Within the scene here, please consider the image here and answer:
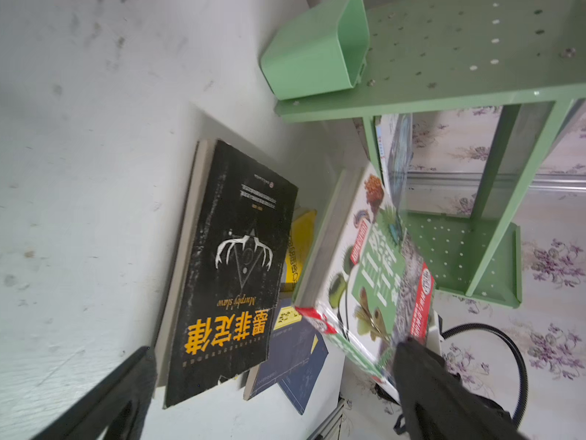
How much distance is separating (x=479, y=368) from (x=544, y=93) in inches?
30.82

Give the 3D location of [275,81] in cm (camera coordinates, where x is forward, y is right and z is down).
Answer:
(29.6, -2.2, -15.8)

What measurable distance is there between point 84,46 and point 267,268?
0.242m

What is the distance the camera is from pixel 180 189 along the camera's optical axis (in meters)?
0.221

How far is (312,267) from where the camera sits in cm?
23.2

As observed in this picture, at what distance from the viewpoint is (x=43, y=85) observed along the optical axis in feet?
0.438

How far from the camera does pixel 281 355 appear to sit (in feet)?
1.227

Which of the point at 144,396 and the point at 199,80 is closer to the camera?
the point at 144,396

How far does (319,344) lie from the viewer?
0.534 metres

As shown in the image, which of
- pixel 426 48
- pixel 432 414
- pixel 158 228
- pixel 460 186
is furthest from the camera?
pixel 460 186

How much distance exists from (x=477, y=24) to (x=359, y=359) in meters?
0.347

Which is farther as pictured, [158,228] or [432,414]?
[158,228]

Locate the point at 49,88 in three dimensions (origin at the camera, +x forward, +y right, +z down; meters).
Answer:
(0.135, -0.144, -0.073)

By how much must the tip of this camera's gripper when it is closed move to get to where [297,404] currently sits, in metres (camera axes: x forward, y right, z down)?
(0.389, 0.013, 0.286)

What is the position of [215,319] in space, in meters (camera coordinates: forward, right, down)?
(0.237, -0.076, 0.091)

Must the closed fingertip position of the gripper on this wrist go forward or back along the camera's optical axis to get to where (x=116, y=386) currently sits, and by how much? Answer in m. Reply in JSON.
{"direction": "back", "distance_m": 0.025}

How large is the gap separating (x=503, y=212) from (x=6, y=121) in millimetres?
469

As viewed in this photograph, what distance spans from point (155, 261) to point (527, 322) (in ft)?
3.050

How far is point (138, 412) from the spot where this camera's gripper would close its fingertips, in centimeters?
5.0

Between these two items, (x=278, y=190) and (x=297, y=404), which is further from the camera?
(x=297, y=404)

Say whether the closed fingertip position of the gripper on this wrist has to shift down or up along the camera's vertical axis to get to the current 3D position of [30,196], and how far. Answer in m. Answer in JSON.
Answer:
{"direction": "up", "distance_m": 0.062}

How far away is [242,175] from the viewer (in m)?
0.245

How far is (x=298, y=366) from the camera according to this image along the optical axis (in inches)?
17.60

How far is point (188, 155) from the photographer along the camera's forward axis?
0.225 m

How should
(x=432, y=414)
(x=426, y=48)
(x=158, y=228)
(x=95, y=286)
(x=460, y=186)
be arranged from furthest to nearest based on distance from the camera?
(x=460, y=186) → (x=426, y=48) → (x=158, y=228) → (x=95, y=286) → (x=432, y=414)

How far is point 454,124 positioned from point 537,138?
47.0 cm

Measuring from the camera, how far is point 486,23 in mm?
260
